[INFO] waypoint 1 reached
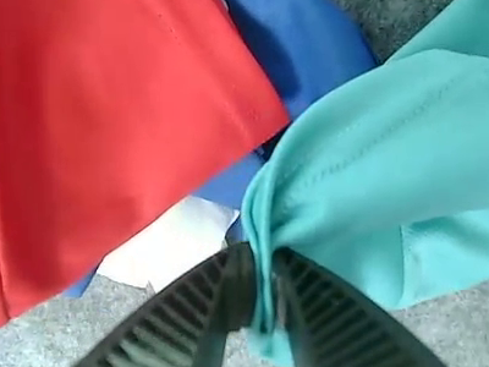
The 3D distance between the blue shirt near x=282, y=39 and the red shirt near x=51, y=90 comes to 7.2 centimeters.
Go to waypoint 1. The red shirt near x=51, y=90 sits 15.7 centimeters from the camera.
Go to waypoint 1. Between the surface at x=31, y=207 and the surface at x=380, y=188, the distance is 9.2 centimeters.
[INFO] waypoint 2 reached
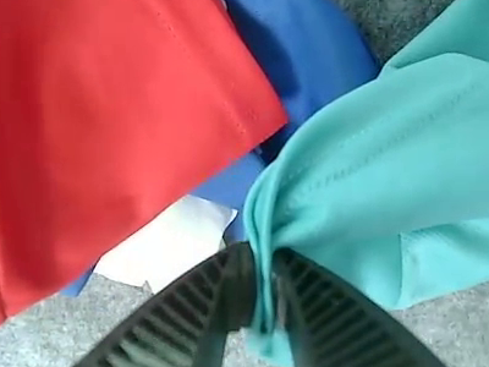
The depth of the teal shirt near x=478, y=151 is 14.6 centimeters.
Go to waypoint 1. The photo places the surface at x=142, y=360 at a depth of 9.4 centimeters.
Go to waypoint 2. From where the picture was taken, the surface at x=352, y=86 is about 17.8 centimeters away.
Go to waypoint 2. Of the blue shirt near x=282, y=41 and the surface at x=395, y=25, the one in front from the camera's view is the blue shirt near x=282, y=41.
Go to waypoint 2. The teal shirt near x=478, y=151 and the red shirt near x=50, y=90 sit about 11.9 centimeters from each other.
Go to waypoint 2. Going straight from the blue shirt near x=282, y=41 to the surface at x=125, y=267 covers 11.9 centimeters.
